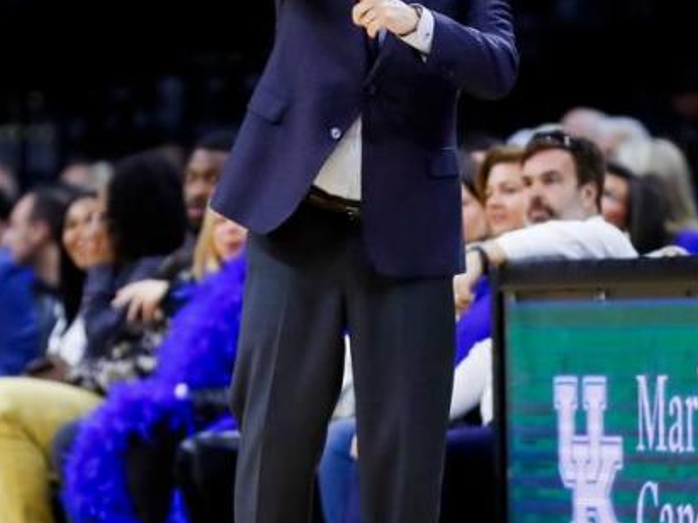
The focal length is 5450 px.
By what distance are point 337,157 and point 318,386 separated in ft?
1.64

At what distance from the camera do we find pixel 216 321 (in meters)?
17.3

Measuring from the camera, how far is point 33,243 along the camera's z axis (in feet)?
72.4

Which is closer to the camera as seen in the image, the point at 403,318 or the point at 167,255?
the point at 403,318

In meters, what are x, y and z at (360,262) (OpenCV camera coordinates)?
(0.03, 0.00, 11.85)

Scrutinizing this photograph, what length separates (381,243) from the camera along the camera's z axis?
11689 millimetres

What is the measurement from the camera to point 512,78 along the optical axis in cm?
1153

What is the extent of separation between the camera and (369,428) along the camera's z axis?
11984 mm

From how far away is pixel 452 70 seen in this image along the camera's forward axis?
37.3ft

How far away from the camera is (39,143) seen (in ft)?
97.1

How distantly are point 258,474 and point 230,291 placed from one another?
17.6ft

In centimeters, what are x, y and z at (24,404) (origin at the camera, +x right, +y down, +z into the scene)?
(-109, 48, 1823)

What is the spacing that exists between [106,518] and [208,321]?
71 centimetres

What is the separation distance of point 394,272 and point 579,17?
15.8 m

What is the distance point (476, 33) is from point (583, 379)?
121 inches

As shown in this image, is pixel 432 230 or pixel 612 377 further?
pixel 612 377

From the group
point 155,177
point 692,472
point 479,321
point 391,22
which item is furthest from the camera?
point 155,177

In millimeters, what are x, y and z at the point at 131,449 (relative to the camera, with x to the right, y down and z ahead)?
(-693, 599, 17396)

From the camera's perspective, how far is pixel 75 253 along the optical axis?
19.3m

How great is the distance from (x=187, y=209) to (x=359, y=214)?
7.44 meters

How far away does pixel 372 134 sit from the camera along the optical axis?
38.5ft

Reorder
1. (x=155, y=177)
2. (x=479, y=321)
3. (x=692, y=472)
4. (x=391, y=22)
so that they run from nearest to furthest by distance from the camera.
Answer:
(x=391, y=22) < (x=692, y=472) < (x=479, y=321) < (x=155, y=177)

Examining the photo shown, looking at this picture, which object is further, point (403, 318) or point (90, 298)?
point (90, 298)
